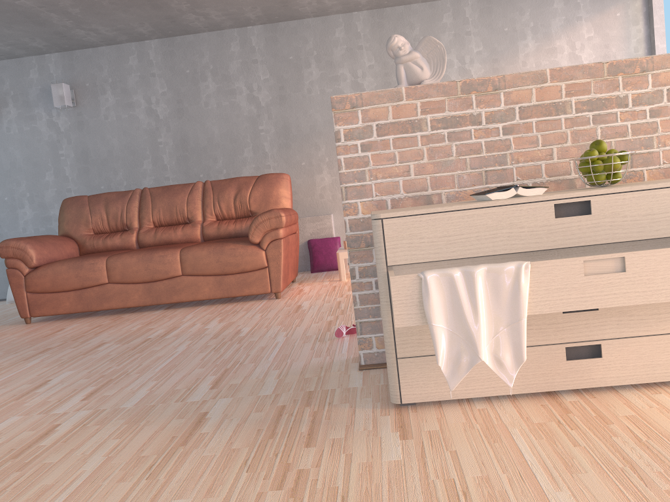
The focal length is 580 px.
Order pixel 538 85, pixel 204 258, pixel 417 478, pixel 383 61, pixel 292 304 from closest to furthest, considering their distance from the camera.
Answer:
pixel 417 478
pixel 538 85
pixel 292 304
pixel 204 258
pixel 383 61

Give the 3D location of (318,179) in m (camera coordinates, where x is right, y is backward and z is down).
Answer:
(-0.17, -5.85, -0.72)

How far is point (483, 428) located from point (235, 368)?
1.22 metres

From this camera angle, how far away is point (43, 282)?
4292 mm

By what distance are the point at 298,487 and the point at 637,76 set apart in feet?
5.99

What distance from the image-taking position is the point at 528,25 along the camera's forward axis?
558cm

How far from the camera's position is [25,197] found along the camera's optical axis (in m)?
6.07

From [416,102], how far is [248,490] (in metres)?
1.45

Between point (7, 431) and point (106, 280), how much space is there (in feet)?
7.79

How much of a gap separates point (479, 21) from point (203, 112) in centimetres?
285

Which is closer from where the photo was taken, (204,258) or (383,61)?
(204,258)

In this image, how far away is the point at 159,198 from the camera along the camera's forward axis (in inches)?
195

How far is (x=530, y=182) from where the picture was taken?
2154 millimetres

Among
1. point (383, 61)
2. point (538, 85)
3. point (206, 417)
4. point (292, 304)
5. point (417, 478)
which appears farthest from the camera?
point (383, 61)

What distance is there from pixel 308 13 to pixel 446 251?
448 cm

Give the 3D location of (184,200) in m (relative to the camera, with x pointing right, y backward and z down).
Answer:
(-1.28, -4.92, -0.42)

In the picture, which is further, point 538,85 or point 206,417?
point 538,85

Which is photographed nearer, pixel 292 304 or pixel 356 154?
pixel 356 154

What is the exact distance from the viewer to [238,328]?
3.33 meters

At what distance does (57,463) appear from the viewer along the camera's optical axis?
169 cm

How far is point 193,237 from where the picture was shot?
4807 millimetres

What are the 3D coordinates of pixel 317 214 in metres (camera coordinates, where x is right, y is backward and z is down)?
(-0.18, -5.88, -0.37)

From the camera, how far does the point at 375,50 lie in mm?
5692
